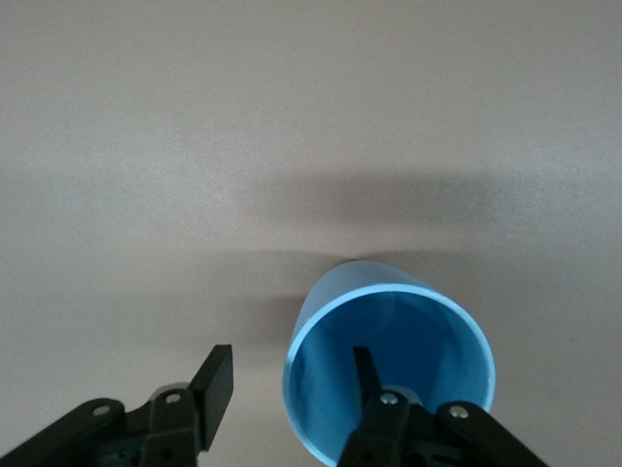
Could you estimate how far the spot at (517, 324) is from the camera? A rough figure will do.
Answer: around 23cm
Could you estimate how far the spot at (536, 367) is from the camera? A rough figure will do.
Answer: around 24cm
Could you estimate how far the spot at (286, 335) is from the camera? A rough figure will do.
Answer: around 23cm
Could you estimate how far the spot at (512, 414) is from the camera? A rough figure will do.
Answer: around 24cm
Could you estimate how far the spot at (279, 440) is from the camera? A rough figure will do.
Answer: around 24cm
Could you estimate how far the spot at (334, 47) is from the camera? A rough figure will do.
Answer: around 21cm
